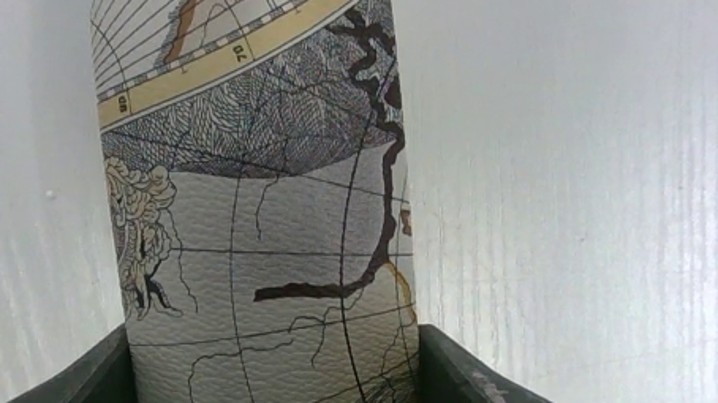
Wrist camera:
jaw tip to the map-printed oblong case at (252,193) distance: 0.05 meters
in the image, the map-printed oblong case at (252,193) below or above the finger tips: above
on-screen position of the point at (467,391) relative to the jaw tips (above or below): below
